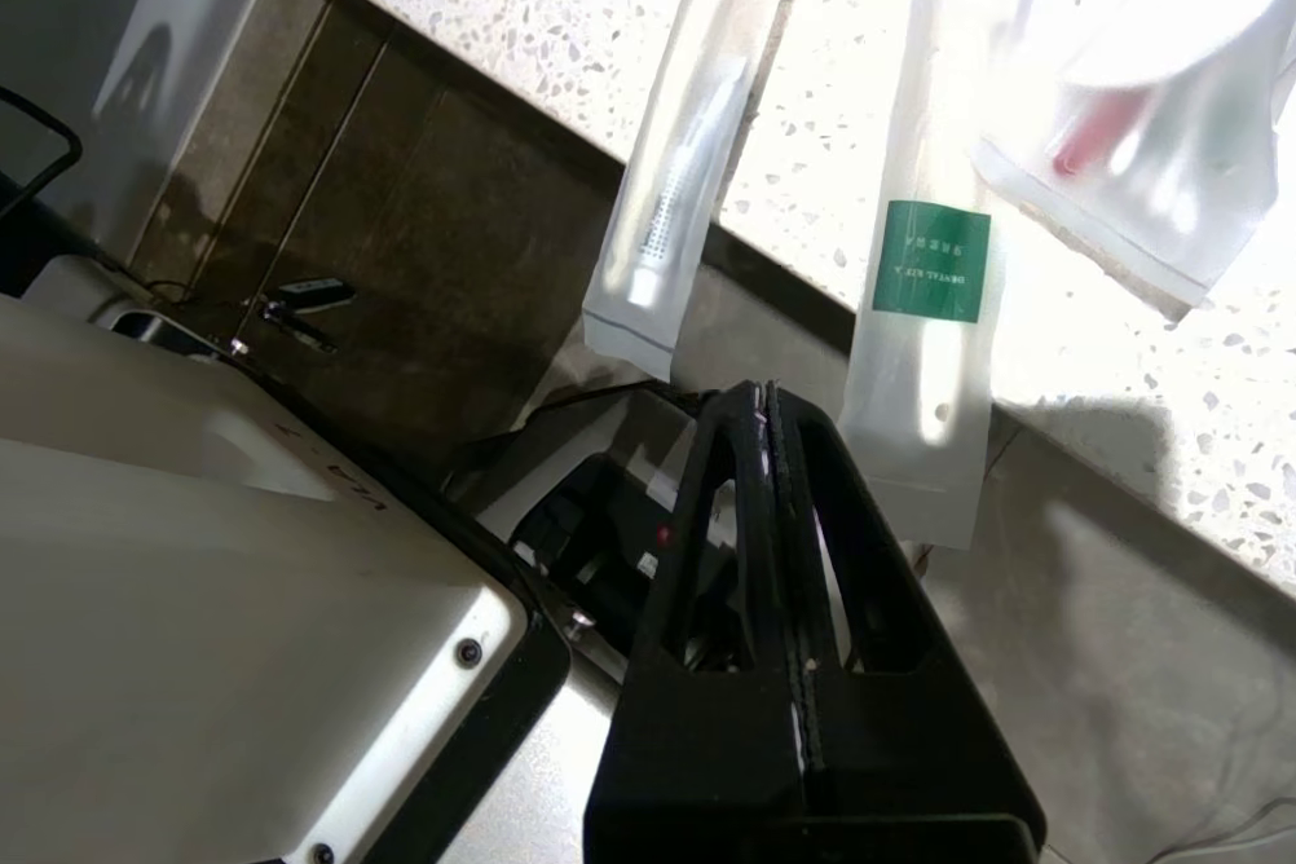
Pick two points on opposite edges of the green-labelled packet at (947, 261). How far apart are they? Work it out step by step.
True size: about 3.6 cm
Edges: (871, 251), (1006, 269)
Apparent size = sqrt((1006 - 871)^2 + (269 - 251)^2) = 136 px
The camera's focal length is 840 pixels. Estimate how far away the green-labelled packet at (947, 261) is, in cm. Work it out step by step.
Depth = focal length * true size / apparent size = 840 * 3.6 / 136 = 22.2 cm
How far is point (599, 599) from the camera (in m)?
0.966
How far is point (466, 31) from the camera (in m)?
0.273
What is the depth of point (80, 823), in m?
0.212
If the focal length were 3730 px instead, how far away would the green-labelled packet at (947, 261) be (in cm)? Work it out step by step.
Depth = focal length * true size / apparent size = 3730 * 3.6 / 136 = 98.7 cm
